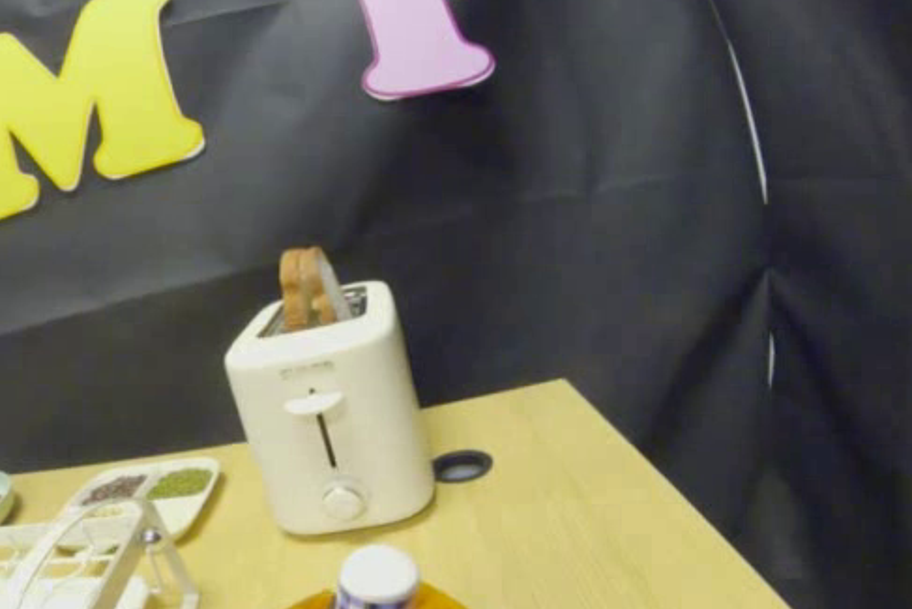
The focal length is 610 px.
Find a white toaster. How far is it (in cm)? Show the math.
Position in the image: (323, 379)
Edges: (245, 433), (414, 392)
Apparent size = √((414 − 245)² + (433 − 392)²) = 174 px
Physical size ≈ 12.1 cm
Depth = focal length × physical size ÷ apparent size = 610 × 12.1 ÷ 174 = 42.4 cm
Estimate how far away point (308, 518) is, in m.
0.414
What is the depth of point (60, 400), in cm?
72.5
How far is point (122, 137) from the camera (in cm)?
65.7
